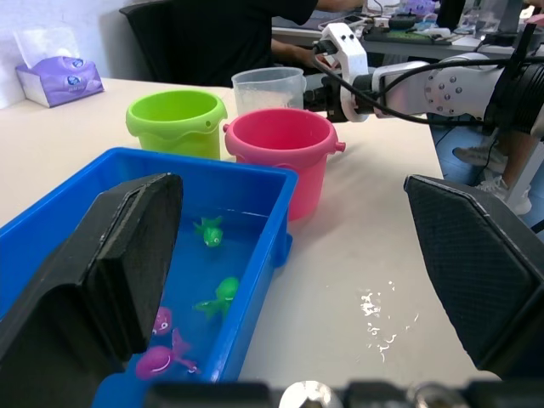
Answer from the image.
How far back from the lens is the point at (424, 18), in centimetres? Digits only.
129.3
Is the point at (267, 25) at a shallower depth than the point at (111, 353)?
no
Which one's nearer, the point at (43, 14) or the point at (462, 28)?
point at (43, 14)
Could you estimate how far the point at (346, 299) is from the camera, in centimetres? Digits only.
27.1
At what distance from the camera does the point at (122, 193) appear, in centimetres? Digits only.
7.1
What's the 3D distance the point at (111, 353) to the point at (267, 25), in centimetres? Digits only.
113.8
